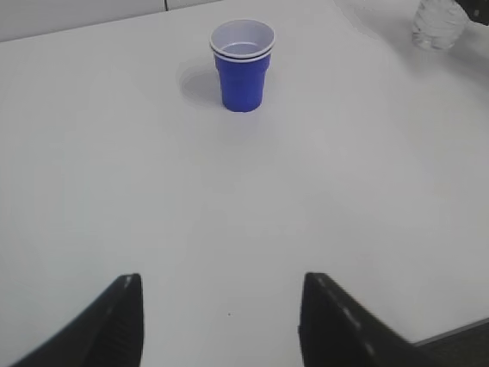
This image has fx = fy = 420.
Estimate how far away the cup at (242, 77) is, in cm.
48.0
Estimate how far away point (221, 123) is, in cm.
50.8
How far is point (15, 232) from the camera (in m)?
0.422
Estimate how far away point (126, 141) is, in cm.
49.6
